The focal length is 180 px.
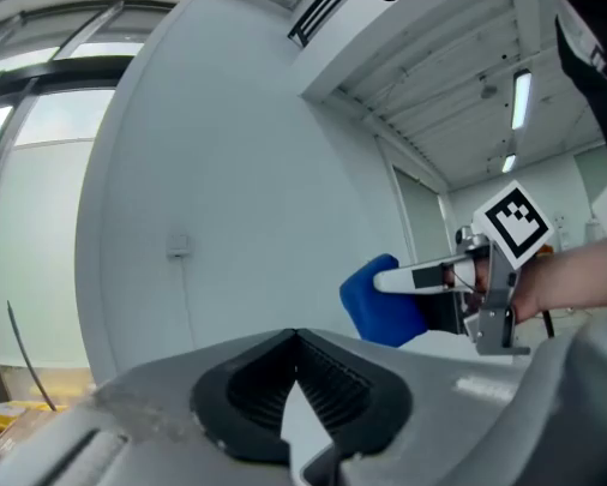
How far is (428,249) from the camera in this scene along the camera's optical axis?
253.8 centimetres

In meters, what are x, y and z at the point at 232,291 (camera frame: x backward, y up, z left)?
(-0.648, -0.184, 0.269)

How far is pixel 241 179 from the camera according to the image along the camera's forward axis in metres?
0.75

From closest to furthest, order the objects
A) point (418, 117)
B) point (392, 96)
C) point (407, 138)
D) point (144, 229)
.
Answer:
point (144, 229) → point (392, 96) → point (418, 117) → point (407, 138)

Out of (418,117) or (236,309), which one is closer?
(236,309)

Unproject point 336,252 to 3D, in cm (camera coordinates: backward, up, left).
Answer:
(-102.6, -5.5, -18.8)

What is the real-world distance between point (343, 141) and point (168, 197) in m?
1.30

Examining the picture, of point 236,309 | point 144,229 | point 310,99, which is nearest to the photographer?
point 144,229

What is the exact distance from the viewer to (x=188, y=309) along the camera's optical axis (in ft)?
1.78

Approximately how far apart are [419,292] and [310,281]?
0.72 meters

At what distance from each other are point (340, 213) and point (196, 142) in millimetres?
866

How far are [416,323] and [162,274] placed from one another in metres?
0.69

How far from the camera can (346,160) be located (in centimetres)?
127.8

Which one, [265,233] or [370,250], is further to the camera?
[370,250]

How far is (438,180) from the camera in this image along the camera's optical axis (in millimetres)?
3161

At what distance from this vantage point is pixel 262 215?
78.3 centimetres

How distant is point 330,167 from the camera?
45.08 inches

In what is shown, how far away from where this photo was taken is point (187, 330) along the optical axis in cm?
52.2

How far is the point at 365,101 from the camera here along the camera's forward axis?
1.49 m

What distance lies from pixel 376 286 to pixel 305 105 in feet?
4.63

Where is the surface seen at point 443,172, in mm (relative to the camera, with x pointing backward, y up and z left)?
(-3139, 1444, -2917)

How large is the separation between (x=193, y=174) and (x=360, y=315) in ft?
2.45

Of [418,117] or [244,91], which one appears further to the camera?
[418,117]
